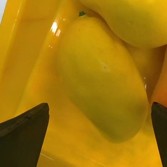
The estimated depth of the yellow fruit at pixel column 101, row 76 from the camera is 134mm.
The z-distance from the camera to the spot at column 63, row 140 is 237mm.
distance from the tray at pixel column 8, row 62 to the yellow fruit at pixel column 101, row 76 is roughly 71mm
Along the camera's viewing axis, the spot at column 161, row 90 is 147mm out.
